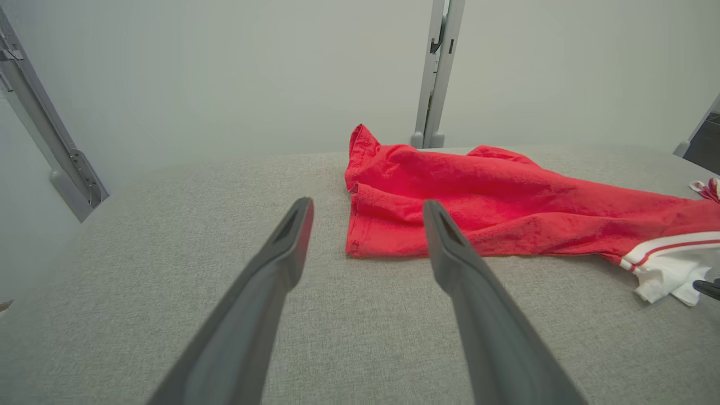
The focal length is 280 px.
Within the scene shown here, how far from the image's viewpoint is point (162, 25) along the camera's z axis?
0.605 meters

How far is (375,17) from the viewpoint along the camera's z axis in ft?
2.189

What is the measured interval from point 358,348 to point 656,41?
47.95 inches

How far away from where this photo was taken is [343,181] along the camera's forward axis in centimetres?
38.8

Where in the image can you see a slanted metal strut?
(50, 135)

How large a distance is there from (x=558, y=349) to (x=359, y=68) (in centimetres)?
71.1

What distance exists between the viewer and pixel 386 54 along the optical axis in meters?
0.721

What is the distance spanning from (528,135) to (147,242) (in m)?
1.055

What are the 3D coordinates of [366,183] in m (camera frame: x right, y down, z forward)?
(0.009, -0.013, 0.342)

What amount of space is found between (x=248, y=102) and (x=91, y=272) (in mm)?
575

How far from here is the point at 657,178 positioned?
1.422 ft

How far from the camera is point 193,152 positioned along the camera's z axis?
0.792m

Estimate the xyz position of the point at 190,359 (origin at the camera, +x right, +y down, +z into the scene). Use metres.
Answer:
(-0.034, 0.033, 0.053)

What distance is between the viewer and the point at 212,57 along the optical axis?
661 millimetres

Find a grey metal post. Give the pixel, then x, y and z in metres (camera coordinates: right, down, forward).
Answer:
(439,73), at (0.228, -0.342, 0.772)

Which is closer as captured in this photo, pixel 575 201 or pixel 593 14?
pixel 575 201

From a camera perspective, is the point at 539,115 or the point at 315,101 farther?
the point at 539,115

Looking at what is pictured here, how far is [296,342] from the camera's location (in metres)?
0.214

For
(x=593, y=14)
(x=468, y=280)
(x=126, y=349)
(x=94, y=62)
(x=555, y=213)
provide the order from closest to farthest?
(x=468, y=280), (x=126, y=349), (x=555, y=213), (x=94, y=62), (x=593, y=14)
